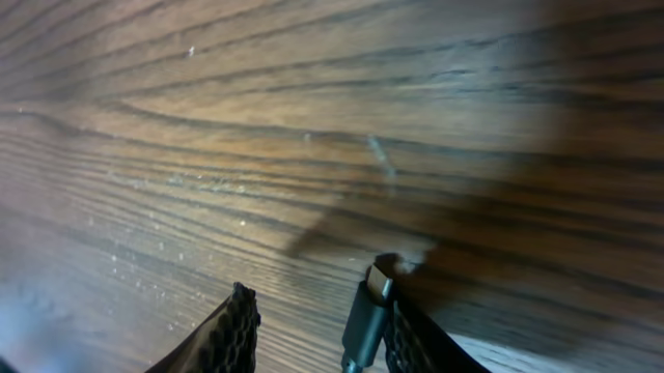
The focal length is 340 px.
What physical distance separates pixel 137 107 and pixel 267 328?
0.10 meters

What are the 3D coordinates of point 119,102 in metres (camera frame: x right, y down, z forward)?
(-0.078, -0.031, 0.124)

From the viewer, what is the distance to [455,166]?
74 millimetres

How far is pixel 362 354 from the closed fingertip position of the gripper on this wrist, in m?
0.02

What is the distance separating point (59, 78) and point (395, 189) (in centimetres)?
14.7

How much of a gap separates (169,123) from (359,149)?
0.07 meters

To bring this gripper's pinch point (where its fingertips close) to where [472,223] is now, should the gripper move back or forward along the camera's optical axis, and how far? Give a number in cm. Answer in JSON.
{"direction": "back", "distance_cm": 1.8}

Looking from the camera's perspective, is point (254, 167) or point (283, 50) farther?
point (254, 167)

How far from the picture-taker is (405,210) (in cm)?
8.4

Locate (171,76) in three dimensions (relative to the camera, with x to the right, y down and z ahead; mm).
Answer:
(-50, -34, 106)

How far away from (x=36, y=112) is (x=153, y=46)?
100mm

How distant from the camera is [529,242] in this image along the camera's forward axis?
7.3 centimetres

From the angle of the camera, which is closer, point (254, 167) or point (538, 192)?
point (538, 192)

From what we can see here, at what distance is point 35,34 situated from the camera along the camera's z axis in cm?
13.4

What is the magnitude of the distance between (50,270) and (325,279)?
24.8 centimetres

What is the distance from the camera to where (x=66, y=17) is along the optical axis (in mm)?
120

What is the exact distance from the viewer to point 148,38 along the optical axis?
104 mm

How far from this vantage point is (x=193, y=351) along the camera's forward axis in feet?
0.20

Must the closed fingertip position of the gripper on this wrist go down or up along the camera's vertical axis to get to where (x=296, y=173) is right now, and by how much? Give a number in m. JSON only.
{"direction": "up", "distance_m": 0.038}

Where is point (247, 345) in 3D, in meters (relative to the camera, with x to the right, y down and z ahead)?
(-0.018, 0.036, 0.075)

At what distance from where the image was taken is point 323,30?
77 millimetres

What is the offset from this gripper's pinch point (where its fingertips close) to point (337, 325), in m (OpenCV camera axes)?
(0.003, 0.013, 0.019)

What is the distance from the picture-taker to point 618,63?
0.06 m

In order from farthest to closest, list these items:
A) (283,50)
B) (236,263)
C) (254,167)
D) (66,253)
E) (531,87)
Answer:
(66,253) > (236,263) > (254,167) > (283,50) > (531,87)

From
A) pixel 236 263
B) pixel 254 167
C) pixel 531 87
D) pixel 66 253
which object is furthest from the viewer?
pixel 66 253

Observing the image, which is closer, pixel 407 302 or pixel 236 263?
pixel 407 302

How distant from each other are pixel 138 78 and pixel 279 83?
59 mm
